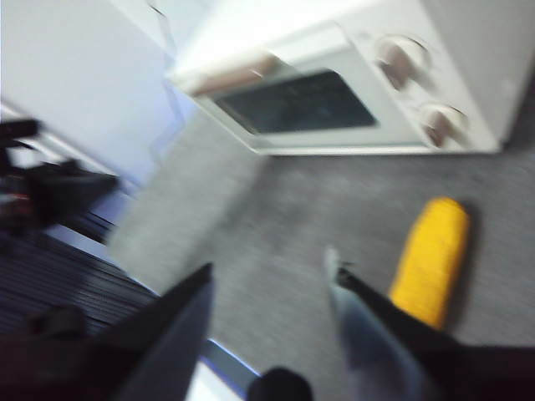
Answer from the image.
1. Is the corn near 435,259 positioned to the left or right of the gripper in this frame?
Right.
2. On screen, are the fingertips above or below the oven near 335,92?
Below.
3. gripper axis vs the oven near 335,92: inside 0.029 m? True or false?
False.
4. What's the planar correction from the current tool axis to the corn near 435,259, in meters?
Right by 0.134 m and down by 0.087 m.
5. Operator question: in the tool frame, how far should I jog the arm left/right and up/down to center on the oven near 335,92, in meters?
Right by 0.057 m and up by 0.039 m.
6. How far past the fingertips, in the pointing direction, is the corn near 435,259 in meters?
0.157 m.
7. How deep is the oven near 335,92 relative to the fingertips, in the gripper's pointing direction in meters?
0.242 m.
